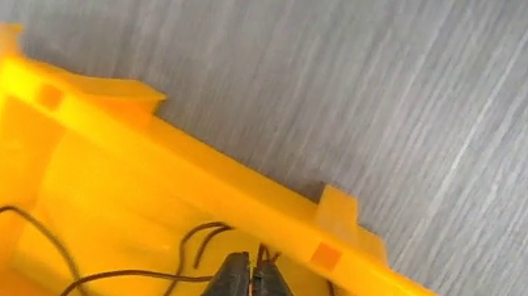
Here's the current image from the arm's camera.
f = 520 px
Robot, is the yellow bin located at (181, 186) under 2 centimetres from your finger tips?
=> no
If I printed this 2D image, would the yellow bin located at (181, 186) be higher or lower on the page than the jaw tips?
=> higher
